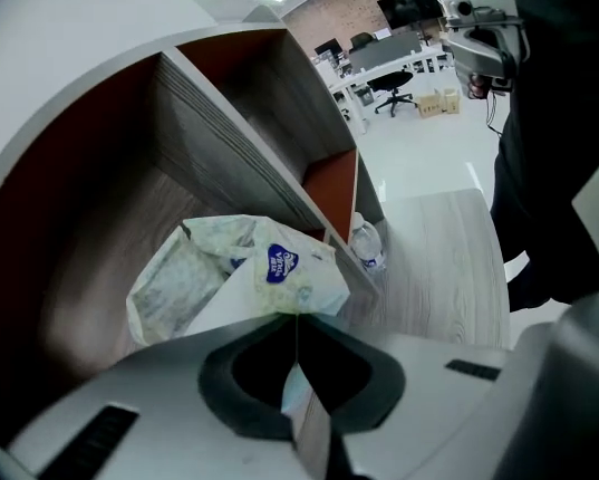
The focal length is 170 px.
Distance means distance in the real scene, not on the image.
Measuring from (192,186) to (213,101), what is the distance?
0.123 metres

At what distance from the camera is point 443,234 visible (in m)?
0.393

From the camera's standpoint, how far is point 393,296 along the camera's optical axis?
0.403 meters

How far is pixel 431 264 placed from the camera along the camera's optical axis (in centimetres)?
38.2

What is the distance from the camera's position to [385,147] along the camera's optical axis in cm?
182.9

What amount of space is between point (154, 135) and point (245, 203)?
0.118 m

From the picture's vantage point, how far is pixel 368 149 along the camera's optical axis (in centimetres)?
199.9

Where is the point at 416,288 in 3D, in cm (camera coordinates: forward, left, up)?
(37.8, -30.2, -12.7)

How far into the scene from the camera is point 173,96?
0.247 ft

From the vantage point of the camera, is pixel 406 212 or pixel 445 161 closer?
pixel 406 212

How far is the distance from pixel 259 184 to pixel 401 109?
10.422 feet

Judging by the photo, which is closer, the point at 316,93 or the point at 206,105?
the point at 206,105

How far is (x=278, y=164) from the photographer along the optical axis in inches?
5.05

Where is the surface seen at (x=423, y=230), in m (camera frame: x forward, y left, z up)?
(0.435, -0.367, 0.026)

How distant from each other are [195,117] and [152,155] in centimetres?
9.7

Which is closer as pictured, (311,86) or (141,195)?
(141,195)

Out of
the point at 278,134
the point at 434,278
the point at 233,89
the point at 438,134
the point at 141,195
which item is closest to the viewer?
the point at 141,195

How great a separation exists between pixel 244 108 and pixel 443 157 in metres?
1.978

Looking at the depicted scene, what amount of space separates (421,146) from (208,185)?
7.342ft

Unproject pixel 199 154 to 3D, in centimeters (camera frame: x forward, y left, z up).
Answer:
(12.6, 8.9, 7.6)

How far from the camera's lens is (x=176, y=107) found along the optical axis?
0.084m

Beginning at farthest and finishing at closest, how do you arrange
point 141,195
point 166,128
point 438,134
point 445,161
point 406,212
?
1. point 438,134
2. point 445,161
3. point 406,212
4. point 141,195
5. point 166,128

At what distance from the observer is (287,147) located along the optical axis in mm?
342
